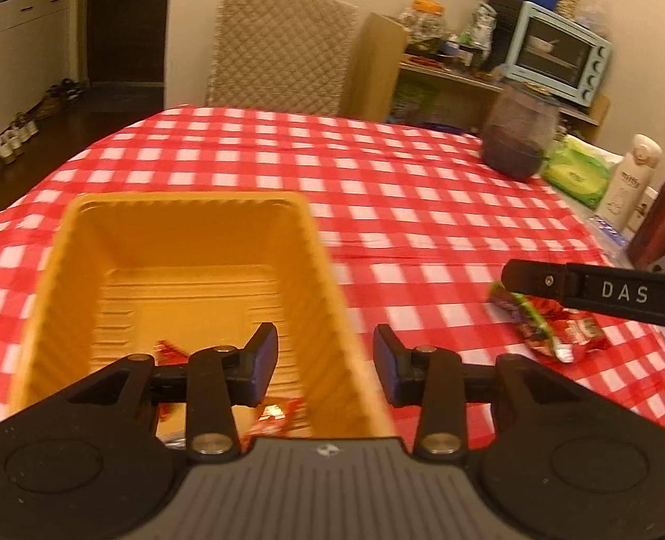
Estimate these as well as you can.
Which is nearer to the camera, would you say: pixel (504,317) or pixel (26,337)? Tell me briefly. Should be pixel (26,337).
does pixel (209,148) sit further than 30 cm away from the lens Yes.
Check whether the distance from the camera to pixel (379,318) is below 20 cm. No.
What's the camera depth reading for pixel (185,273)? Tell me briefly. About 34.3 cm.
How far away from the viewer does pixel (63,465) sit? Answer in a sentence. It's roughly 4.8 cm from the lens.
Checking: how far is pixel (642,372) from my camera right now? Tell me briefly. 34.6 cm.
Estimate, in the real 3D scene, the distance from pixel (185,273) to pixel (642,372). Tell me briefly. 52.0 cm or so.
